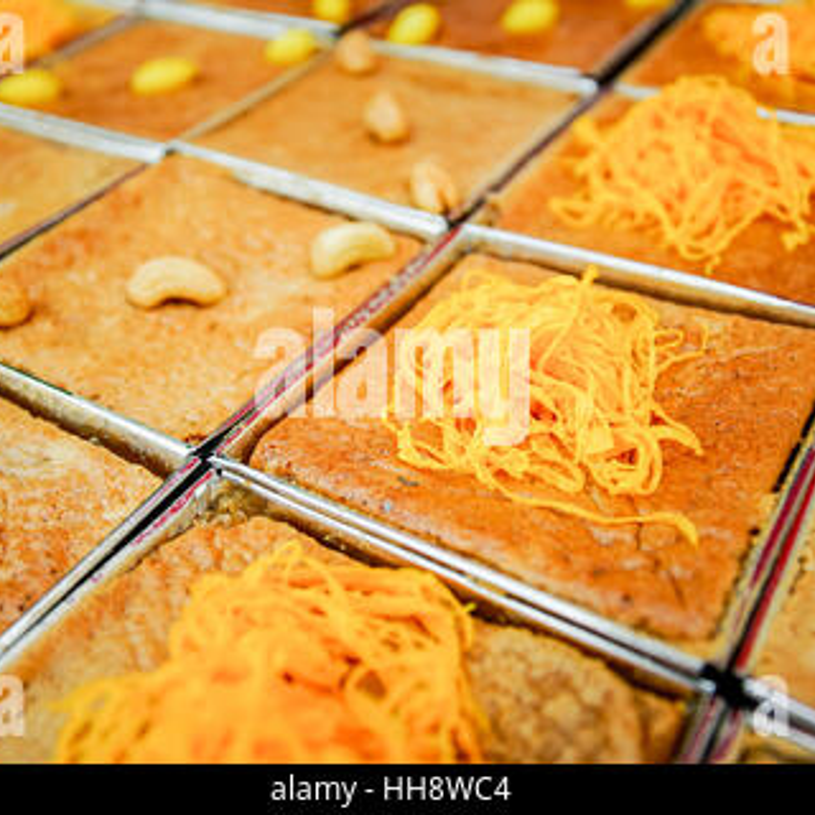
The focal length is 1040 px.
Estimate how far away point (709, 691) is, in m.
0.16
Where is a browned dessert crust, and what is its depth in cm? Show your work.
Pixel: (497, 666)
Endpoints: (29, 650), (676, 706)
Size in pixels = sqrt((676 - 29)^2 + (706 - 650)^2) = 649 px
True size ≈ 10.6 cm
Distance from the camera = focal length * true size / size in pixels = 1040 * 10.6 / 649 = 17.0 cm
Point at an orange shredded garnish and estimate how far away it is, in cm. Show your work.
Pixel: (291, 676)
Endpoints: (62, 706), (469, 640)
Size in pixels = sqrt((469 - 62)^2 + (706 - 640)^2) = 412 px
True size ≈ 6.3 cm
Distance from the camera = focal length * true size / size in pixels = 1040 * 6.3 / 412 = 15.9 cm
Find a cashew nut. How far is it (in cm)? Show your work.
Pixel: (174, 283)
Endpoints: (126, 286), (222, 283)
Size in pixels = sqrt((222 - 126)^2 + (286 - 283)^2) = 96 px
True size ≈ 2.2 cm
Distance from the camera = focal length * true size / size in pixels = 1040 * 2.2 / 96 = 23.8 cm
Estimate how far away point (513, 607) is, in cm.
17.5
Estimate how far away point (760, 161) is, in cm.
25.5
